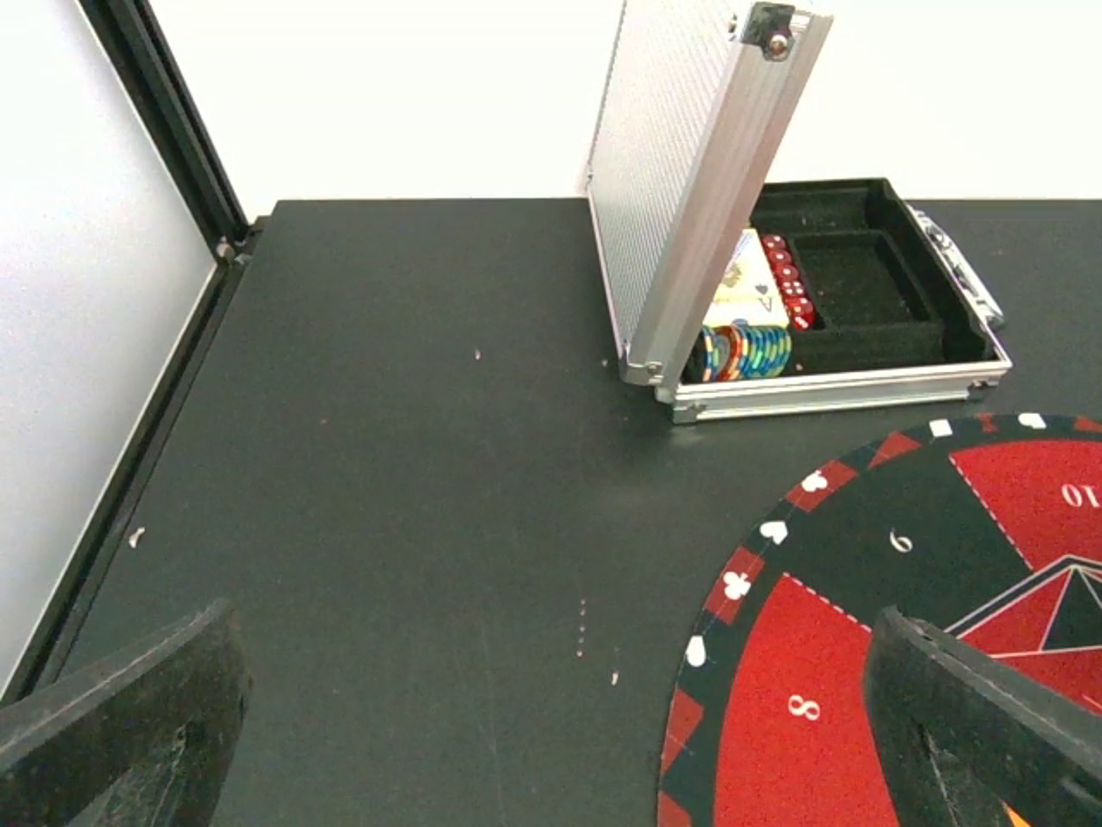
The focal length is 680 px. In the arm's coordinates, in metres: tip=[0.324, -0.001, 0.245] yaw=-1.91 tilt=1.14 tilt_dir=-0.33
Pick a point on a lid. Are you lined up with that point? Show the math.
Lid: at (681, 190)
Spot straight below the gripper: below the image
Gap right in the image ≈ 0.050 m
Gap up in the image ≈ 0.233 m
Image right, in the arm's axes = (cos(yaw), sin(yaw)) = (cos(-1.91), sin(-1.91)) = (-0.333, -0.943)
Image up, in the arm's axes = (-sin(yaw), cos(yaw)) = (0.943, -0.333)
Move = gap right × image right + gap up × image up = 0.050 × (-0.333, -0.943) + 0.233 × (0.943, -0.333) = (0.203, -0.125) m
Goal = tip + move = (0.324, -0.001) + (0.203, -0.125) = (0.527, -0.126) m
Distance to move = √(0.203² + (-0.125)²) = 0.238 m
Lined up (within 0.02 m)? 0.238 ≥ 0.02, so no
